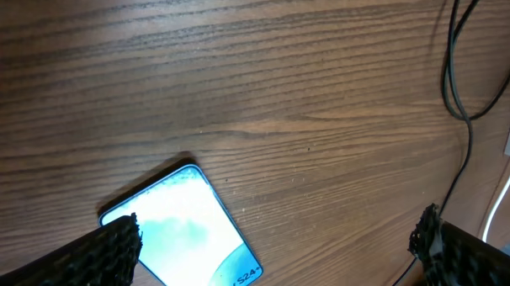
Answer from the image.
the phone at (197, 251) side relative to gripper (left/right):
left
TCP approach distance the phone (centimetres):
9
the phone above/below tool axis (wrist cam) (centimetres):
11 down
